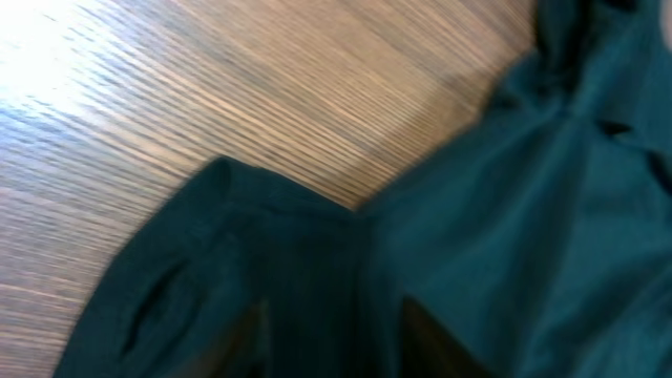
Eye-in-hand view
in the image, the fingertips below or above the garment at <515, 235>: below
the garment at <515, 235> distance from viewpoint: 21.4 centimetres
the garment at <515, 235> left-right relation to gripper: right
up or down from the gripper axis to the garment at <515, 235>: down
